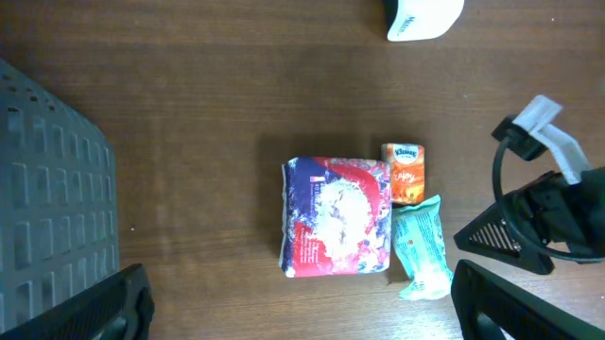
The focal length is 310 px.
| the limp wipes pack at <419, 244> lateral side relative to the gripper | Right |
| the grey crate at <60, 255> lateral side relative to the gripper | Left |
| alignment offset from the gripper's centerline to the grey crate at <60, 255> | Left 0.18 m, down 0.09 m |
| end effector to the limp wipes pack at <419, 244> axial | 0.22 m |
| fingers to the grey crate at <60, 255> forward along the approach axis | 0.11 m |
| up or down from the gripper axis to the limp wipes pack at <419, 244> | Down |
